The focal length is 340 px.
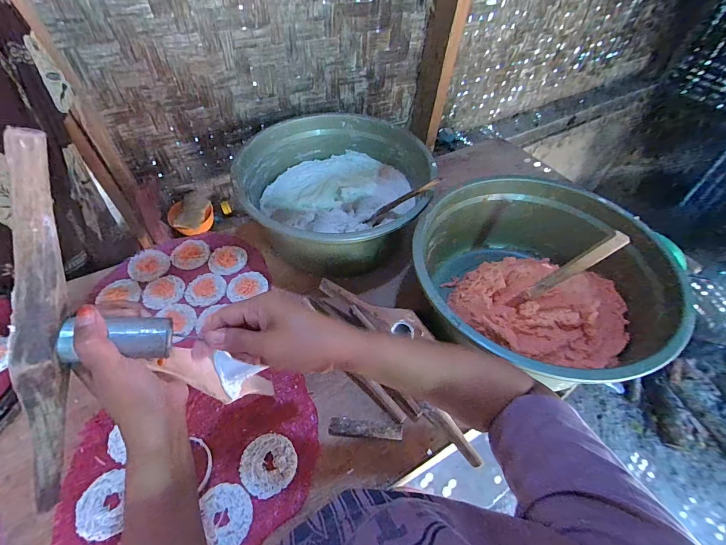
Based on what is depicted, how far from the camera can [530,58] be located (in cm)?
113.3

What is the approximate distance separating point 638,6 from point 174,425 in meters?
1.74

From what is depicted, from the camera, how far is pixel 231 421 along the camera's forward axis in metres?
0.56

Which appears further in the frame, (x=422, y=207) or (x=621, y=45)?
(x=621, y=45)

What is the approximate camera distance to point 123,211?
0.77 m

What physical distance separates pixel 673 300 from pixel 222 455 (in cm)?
73.9

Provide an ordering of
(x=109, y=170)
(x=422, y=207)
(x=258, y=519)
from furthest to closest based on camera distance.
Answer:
(x=109, y=170), (x=422, y=207), (x=258, y=519)

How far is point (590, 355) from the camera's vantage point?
1.795 ft

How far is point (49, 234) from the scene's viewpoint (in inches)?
9.16

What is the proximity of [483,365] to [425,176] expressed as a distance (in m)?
0.48

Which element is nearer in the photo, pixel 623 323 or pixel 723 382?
pixel 623 323

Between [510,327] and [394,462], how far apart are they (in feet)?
0.94

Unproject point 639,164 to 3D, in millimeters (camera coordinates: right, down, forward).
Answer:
(1263, -492, 1573)

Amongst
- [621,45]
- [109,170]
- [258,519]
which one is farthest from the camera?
[621,45]

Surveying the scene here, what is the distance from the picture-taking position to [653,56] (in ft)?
4.48

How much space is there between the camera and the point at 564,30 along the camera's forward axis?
1.10 meters

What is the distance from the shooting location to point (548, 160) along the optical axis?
1.43m

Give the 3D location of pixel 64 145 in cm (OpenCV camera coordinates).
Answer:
(-51.3, -21.8, 59.1)

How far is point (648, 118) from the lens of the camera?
1363 mm

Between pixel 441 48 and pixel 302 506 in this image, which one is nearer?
pixel 302 506

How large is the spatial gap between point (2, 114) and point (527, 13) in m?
1.23

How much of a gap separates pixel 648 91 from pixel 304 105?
4.682 ft

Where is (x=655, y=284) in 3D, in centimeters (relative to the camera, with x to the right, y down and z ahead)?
(48.1, 2.0, 56.5)
